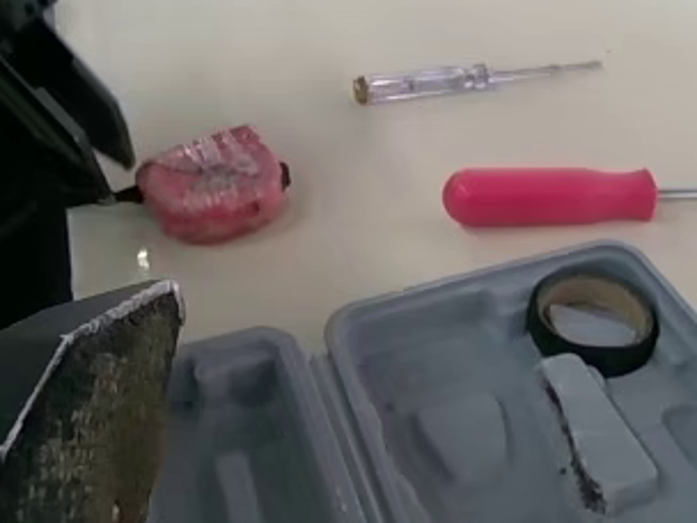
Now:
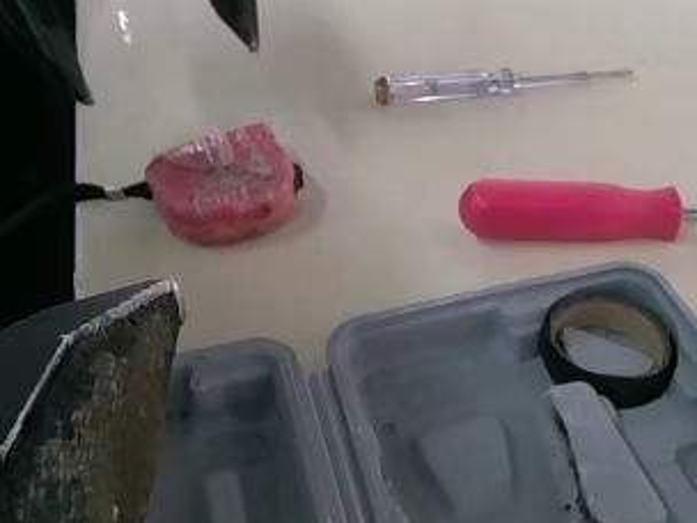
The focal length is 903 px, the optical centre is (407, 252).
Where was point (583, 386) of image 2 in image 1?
[572, 358]
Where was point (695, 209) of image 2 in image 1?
[668, 190]
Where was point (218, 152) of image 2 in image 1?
[206, 154]
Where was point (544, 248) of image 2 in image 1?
[526, 233]
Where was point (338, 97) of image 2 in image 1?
[318, 98]
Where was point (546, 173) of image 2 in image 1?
[524, 161]
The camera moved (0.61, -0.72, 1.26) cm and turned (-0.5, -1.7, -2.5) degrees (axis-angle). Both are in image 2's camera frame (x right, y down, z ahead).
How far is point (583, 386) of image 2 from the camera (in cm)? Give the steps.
Match in image 1: (572, 358)
Lens distortion: small
Without the rotation = (572, 358) rotated by (0.5, 1.7, 2.5) degrees = (595, 358)
Disparity in y = 358 - 386 = -28 px
Pixels from centre = 358 - 252 = 106 px
Depth = (focal length * move down - pixels from centre * move ahead) / disparity = (903 * (-0.72) - 106 * 1.26) / (-28) = (-650.16 - 133.56) / (-28) = -783.72 / (-28) = 28.0 cm
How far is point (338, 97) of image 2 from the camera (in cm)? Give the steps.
Match in image 1: (318, 98)
Lens distortion: small
Without the rotation = (318, 98) rotated by (0.5, 1.7, 2.5) degrees = (352, 87)
Disparity in x = 352 - 338 = 14 px
Pixels from centre = 352 - 407 = -55 px
Depth = (focal length * move right - pixels from centre * move ahead) / disparity = (903 * 0.61 - (-55) * 1.26) / 14 = (550.83 - (-69.3)) / 14 = 620.13 / 14 = 44.3 cm
